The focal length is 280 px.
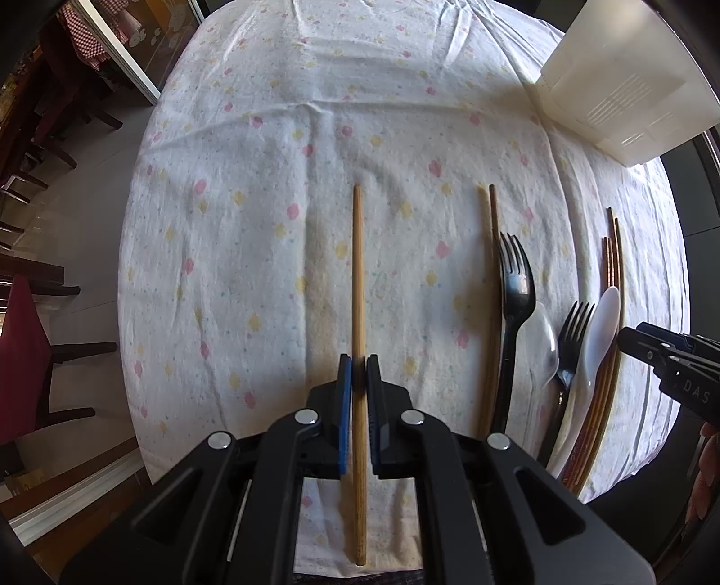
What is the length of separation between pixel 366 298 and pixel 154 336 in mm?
132

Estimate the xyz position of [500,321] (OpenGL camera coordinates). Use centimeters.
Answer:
(8.1, -1.5, -14.1)

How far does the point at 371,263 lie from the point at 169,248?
0.406 ft

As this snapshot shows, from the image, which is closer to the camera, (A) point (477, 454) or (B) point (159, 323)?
(A) point (477, 454)

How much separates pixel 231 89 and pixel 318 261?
156 millimetres

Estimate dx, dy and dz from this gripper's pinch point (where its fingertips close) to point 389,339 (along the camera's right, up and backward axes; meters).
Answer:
(0.017, 0.012, -0.009)

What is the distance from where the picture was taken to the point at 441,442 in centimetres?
6.1

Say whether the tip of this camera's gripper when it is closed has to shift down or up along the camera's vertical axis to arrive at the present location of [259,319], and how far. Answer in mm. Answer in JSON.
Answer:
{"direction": "up", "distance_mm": 22}

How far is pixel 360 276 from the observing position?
0.452 feet

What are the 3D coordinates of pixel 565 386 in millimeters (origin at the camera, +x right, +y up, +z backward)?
(136, -59, -136)

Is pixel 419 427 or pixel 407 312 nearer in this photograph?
pixel 419 427

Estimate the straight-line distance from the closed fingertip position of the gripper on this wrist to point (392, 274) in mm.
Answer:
51

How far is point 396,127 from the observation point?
0.148 meters

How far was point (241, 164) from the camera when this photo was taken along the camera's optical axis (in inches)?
5.70

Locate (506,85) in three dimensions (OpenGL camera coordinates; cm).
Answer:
(12.4, 17.4, -15.3)

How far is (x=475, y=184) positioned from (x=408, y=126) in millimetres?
56

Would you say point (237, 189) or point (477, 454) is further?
point (237, 189)

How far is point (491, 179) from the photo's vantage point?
0.147 meters

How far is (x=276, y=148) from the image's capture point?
0.145m

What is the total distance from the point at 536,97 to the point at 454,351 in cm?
22.4

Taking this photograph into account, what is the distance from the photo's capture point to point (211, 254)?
0.141 metres

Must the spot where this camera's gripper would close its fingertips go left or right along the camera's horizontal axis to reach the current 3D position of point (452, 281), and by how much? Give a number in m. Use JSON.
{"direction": "right", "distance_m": 0.051}

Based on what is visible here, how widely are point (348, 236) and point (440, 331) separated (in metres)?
0.070

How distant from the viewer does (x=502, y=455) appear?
5.3cm

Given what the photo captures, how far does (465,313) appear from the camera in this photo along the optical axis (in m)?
0.141
